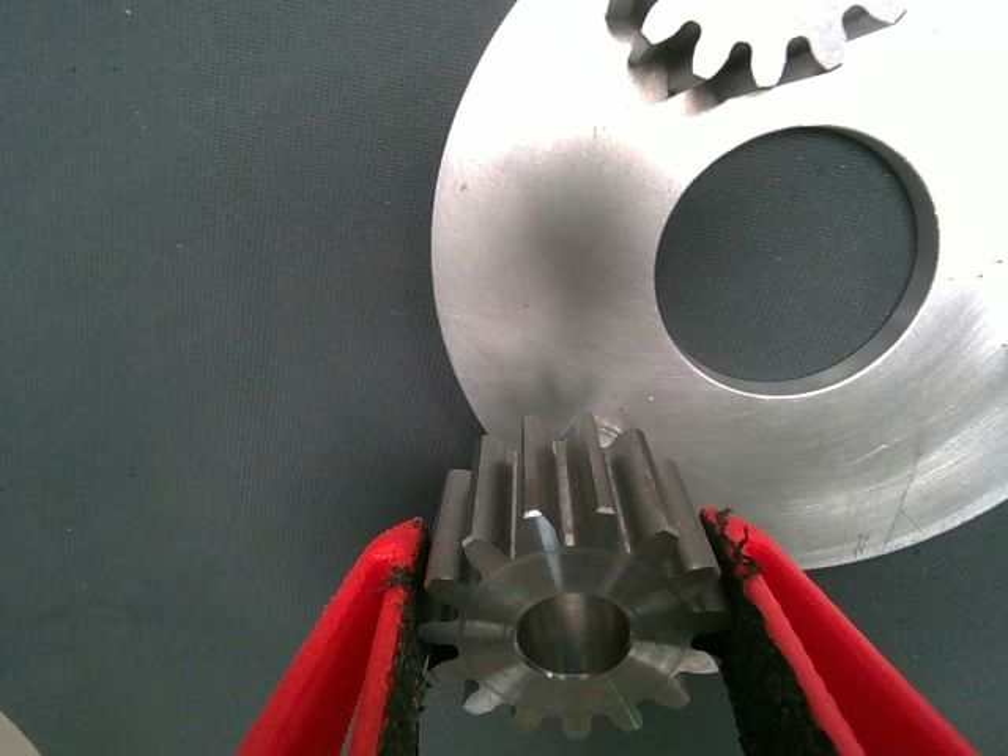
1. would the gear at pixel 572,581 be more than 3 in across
nope
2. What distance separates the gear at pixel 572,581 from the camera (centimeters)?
~7.7 cm
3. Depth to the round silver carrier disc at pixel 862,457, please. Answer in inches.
~4.9 in
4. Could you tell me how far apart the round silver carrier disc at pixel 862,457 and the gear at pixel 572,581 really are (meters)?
~0.080 m
